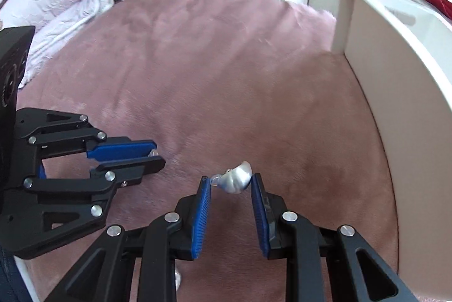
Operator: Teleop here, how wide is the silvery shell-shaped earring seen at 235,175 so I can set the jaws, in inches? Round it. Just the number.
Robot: 1
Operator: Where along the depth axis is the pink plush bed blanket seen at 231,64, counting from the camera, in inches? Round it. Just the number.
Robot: 9
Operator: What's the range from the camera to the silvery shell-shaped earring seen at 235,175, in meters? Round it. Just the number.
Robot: 0.12
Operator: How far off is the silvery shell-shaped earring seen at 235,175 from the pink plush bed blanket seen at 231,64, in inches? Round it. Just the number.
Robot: 6
